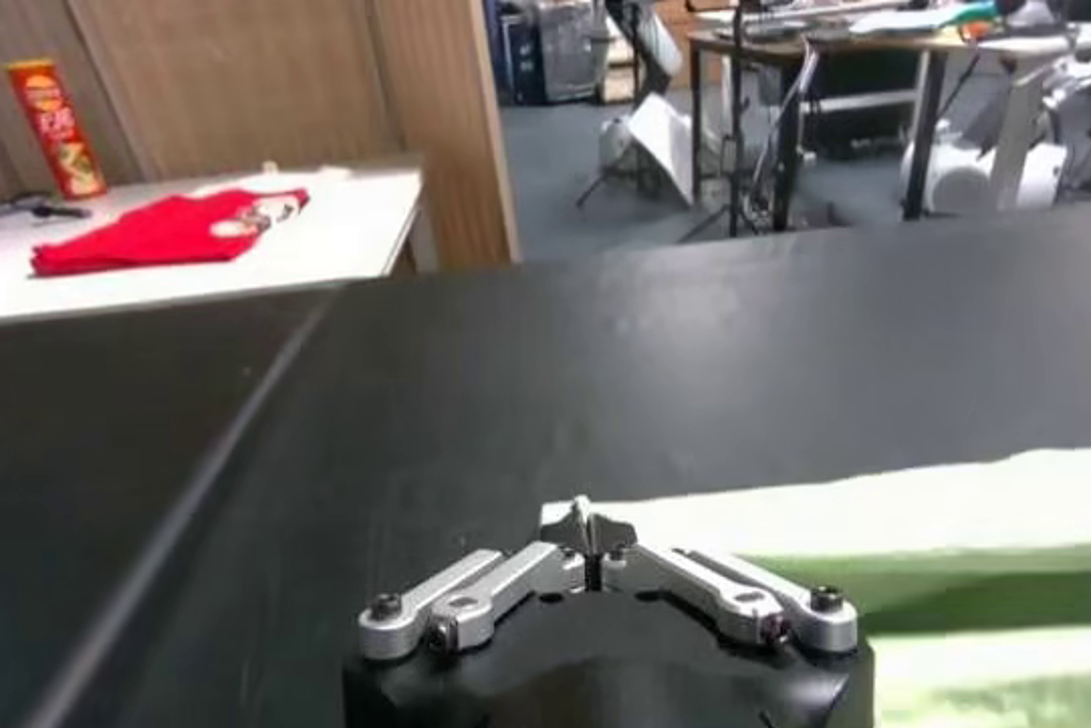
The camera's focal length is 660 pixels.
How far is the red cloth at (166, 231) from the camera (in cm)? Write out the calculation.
True size: about 27.2 cm
Edge pixels: (41, 245), (274, 220)
Size in pixels = sqrt((274 - 41)^2 + (245 - 220)^2) = 234 px
Distance = focal length * true size / size in pixels = 660 * 27.2 / 234 = 76.7 cm
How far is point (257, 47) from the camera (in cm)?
120.8
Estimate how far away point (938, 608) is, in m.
0.239
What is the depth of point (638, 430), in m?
0.387
